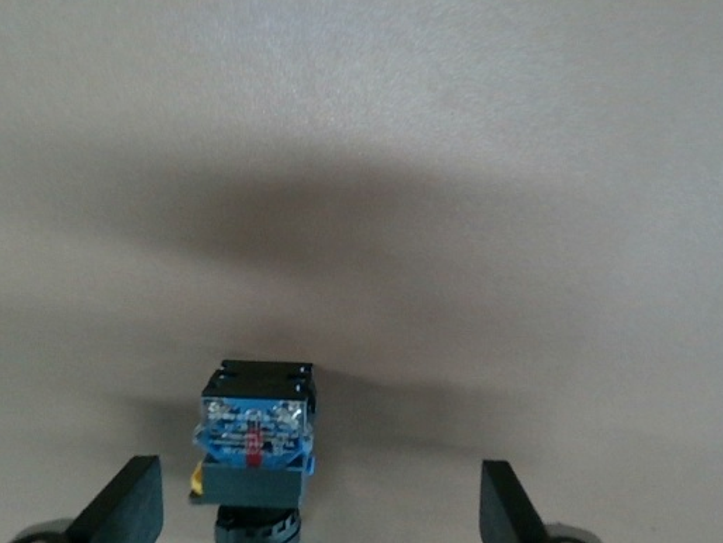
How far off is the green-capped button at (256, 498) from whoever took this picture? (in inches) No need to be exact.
7 inches

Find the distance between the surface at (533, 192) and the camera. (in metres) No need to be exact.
0.18 metres

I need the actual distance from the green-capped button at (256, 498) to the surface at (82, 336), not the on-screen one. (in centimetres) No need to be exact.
8 centimetres

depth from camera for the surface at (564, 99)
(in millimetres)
170 millimetres

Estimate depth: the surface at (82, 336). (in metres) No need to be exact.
0.18 metres

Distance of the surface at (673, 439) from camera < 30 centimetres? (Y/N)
Y

